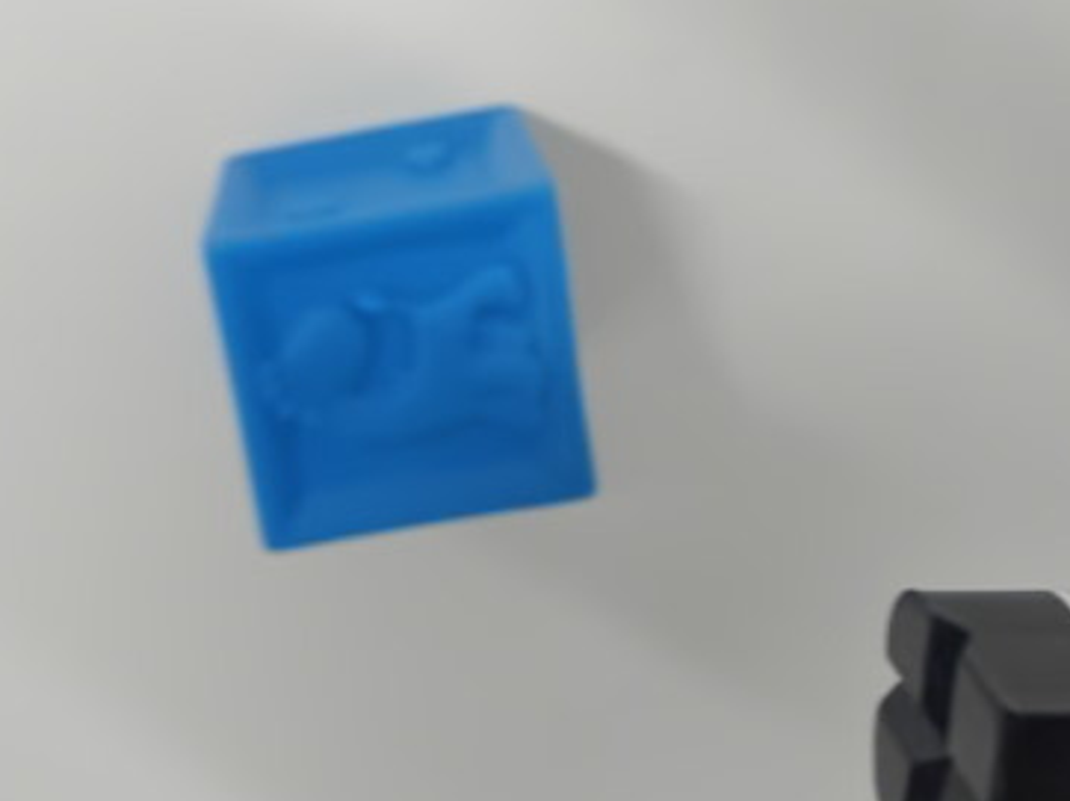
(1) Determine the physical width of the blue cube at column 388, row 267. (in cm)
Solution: ~5.2 cm
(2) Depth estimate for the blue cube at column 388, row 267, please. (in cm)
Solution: ~22.6 cm
